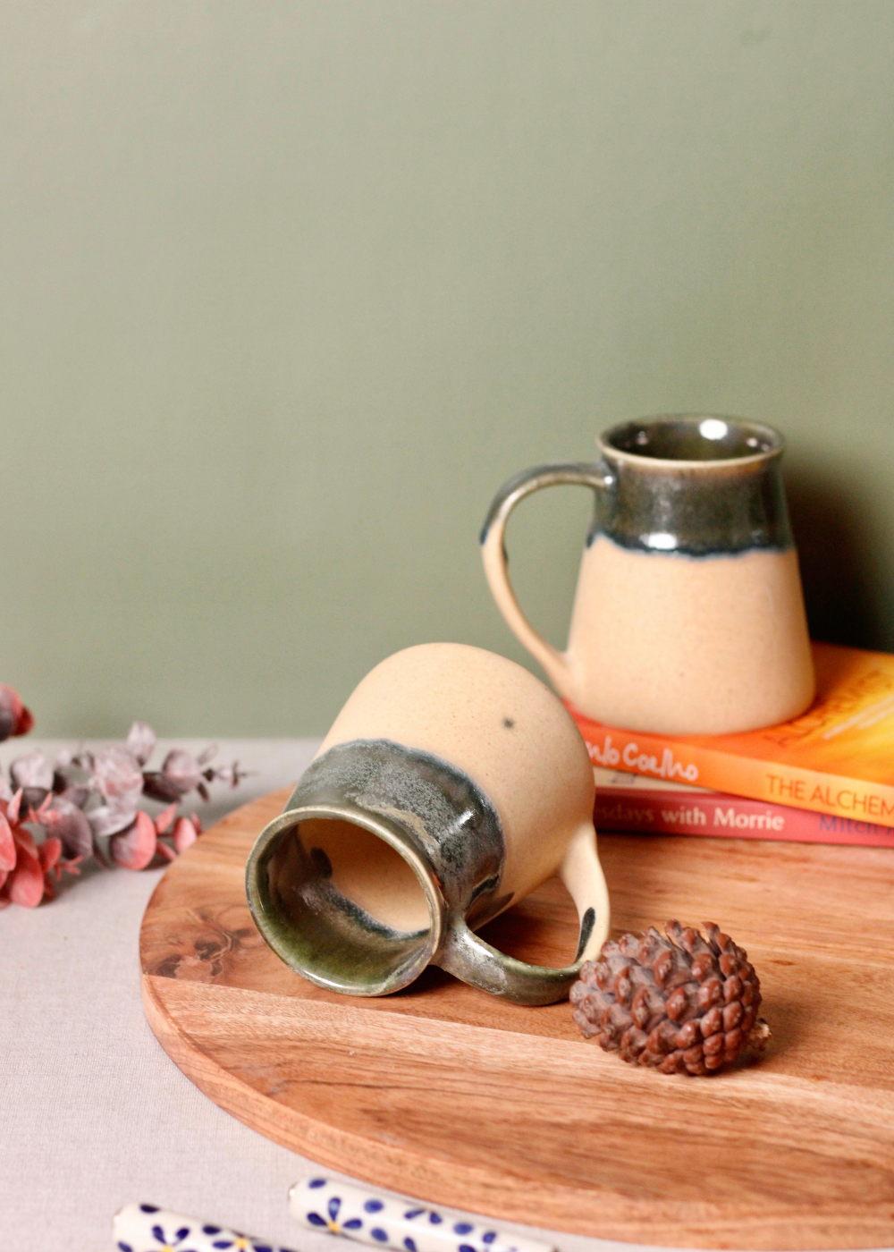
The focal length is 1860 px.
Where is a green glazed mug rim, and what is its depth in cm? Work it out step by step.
Pixel: (689, 463)
Edges: (596, 444), (784, 444)
Apparent size = 784 - 596 = 188 px
Actual size ≈ 6.5 cm
Distance = focal length × actual size / apparent size = 1860 × 6.5 / 188 = 64.3 cm
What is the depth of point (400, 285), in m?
0.697
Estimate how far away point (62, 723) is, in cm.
75.9
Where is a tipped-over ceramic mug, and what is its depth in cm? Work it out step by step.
Pixel: (431, 832)
Edges: (306, 977), (551, 694)
Apparent size = √((551 - 306)² + (977 - 694)²) = 374 px
Actual size ≈ 11.1 cm
Distance = focal length × actual size / apparent size = 1860 × 11.1 / 374 = 55.2 cm
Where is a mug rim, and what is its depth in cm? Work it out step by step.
Pixel: (386, 836)
Edges: (265, 826), (436, 951)
Apparent size = √((436 - 265)² + (951 - 826)²) = 212 px
Actual size ≈ 5.9 cm
Distance = focal length × actual size / apparent size = 1860 × 5.9 / 212 = 51.8 cm
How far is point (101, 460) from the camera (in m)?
0.723
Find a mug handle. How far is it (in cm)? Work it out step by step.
Pixel: (501, 557)
Edges: (536, 467), (556, 690)
Apparent size = √((556 - 536)² + (690 - 467)²) = 224 px
Actual size ≈ 7.9 cm
Distance = focal length × actual size / apparent size = 1860 × 7.9 / 224 = 65.6 cm
